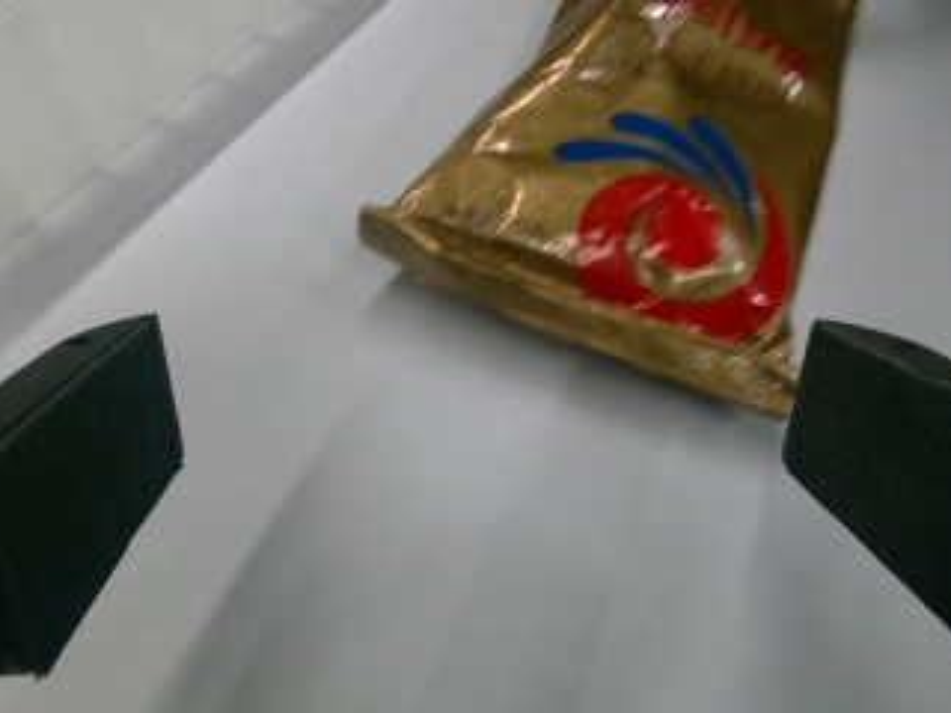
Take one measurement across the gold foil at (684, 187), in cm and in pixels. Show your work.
Actual size ~ 8.6 cm
Opposite edges: (449, 151), (813, 208)
Size in pixels = sqrt((813 - 449)**2 + (208 - 151)**2) = 368 px
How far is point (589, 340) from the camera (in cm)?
13.6
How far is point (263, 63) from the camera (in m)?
0.20
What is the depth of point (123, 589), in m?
0.12
